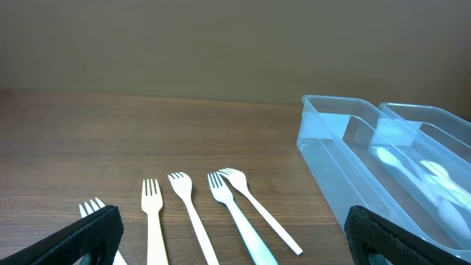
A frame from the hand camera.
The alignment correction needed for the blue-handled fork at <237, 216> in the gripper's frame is 0.1 inches right and 6.2 inches down.
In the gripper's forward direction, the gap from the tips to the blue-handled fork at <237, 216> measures 6.2 inches.
